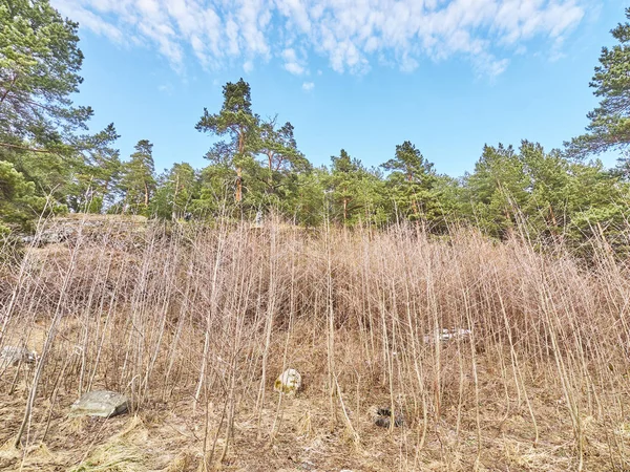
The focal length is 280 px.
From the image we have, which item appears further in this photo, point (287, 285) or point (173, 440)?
point (287, 285)

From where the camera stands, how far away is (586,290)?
3.64 m

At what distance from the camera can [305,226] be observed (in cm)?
1186

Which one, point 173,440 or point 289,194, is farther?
point 289,194

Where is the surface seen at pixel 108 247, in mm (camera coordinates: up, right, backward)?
(-190, -3552, -4840)

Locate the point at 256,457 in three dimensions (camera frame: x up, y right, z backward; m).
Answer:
(-2.23, -0.59, -2.83)

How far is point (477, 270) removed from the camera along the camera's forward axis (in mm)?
6047

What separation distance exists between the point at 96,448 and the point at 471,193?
16051mm

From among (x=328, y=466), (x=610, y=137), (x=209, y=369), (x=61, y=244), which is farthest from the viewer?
(x=610, y=137)

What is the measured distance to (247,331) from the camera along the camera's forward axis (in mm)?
2982

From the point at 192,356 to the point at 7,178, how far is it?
19.1 ft

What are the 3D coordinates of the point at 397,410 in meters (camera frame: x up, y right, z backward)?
(-2.39, 1.13, -3.85)

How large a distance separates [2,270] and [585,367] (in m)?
8.85

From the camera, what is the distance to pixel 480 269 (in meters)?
5.68

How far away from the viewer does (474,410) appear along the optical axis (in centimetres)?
390

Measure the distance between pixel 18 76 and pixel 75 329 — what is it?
6356 millimetres

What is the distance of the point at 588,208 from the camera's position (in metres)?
8.38

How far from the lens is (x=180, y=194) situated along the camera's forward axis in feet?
32.4

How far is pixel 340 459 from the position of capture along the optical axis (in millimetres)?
2840

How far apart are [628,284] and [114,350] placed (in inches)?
280

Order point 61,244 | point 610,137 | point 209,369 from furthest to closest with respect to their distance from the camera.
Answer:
point 610,137 → point 61,244 → point 209,369

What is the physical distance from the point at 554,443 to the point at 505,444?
0.62 m
